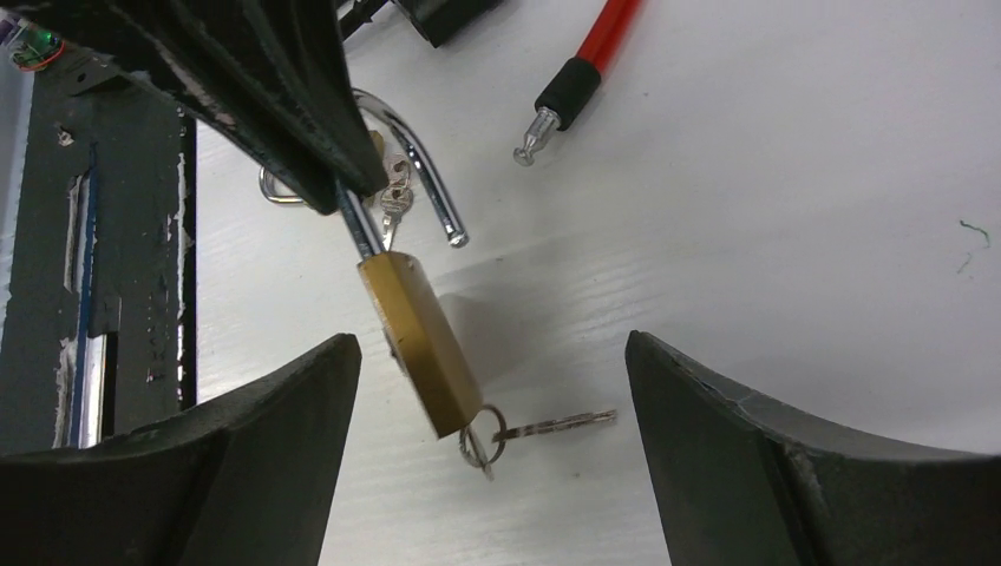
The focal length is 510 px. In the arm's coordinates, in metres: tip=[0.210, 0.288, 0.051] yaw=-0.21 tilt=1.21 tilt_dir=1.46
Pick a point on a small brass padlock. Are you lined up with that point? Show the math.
Small brass padlock: pixel (420, 348)
Spot straight below the gripper: (525, 365)
Gap right in the picture ≈ -0.012 m
Gap up in the picture ≈ -0.007 m (as if seen from straight overhead; perspective puts the point's pixel above the landing spot)
Picture right, in the arm's axes = (cos(yaw), sin(yaw)) = (cos(-0.21), sin(-0.21)) = (0.978, -0.208)
Picture up, in the arm's axes = (-sin(yaw), cos(yaw)) = (0.208, 0.978)
Move = gap right × picture right + gap up × picture up = -0.012 × (0.978, -0.208) + (-0.007) × (0.208, 0.978) = (-0.013, -0.004) m
Goal = tip + move = (0.210, 0.288) + (-0.013, -0.004) = (0.197, 0.284) m
Distance to move = √((-0.013)² + (-0.004)²) = 0.014 m
Lined up (within 0.02 m)? 0.014 < 0.02, so yes
